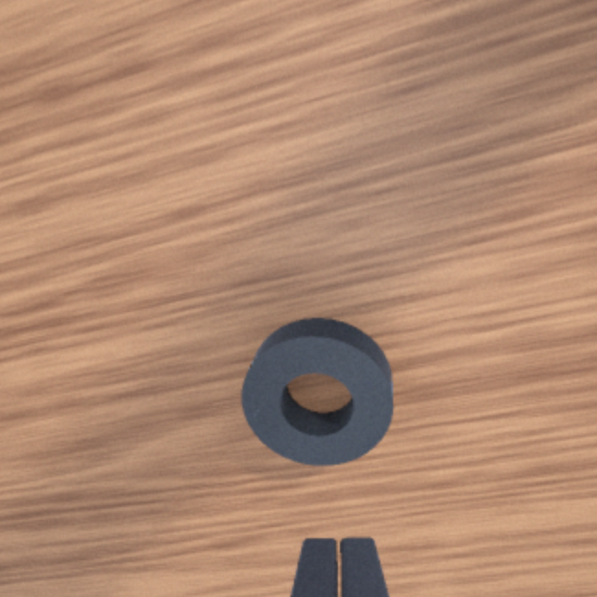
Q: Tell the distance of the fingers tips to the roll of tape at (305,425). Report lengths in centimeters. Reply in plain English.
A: The roll of tape at (305,425) lies roughly 12.2 centimeters from the fingertips.
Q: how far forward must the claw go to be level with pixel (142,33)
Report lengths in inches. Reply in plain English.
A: The forward offset of pixel (142,33) from the gripper's fingertips along the gripper's axis is 3.8 inches.
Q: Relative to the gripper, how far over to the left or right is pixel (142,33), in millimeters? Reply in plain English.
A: Laterally, pixel (142,33) lies away from the gripper tips by 68 millimeters left.
